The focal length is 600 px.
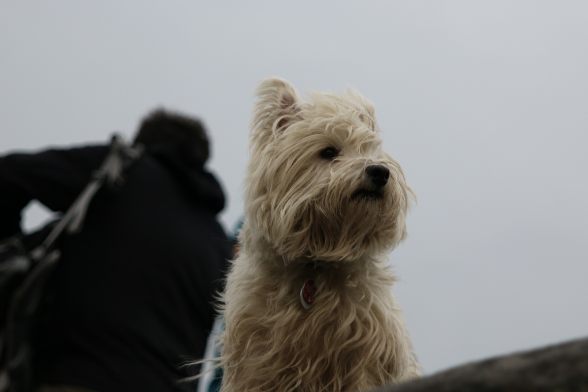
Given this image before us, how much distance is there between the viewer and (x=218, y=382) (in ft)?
10.0

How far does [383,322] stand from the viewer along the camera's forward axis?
2.36 m

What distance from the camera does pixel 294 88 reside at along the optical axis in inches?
109

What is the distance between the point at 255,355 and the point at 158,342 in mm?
519

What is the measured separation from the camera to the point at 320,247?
2.39 metres

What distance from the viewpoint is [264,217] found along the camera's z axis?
8.05ft

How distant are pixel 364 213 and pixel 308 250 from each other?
0.29 metres

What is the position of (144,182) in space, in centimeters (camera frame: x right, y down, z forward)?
(-72, -7, 288)

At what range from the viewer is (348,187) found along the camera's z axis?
2.29m

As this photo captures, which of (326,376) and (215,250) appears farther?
(215,250)

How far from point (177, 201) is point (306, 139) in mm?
850

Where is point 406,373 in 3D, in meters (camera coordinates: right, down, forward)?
(0.45, 0.71, 2.39)

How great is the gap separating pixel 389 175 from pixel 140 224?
1.18m

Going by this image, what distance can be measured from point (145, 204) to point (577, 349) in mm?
2041

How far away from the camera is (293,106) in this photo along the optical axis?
8.91 ft

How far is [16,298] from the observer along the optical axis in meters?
2.22

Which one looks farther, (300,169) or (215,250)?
(215,250)

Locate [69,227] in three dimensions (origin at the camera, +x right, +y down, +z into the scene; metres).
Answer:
(-0.95, 0.13, 2.49)

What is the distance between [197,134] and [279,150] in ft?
3.37

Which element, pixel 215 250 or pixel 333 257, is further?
pixel 215 250

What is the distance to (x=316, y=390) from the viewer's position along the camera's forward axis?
7.27 ft
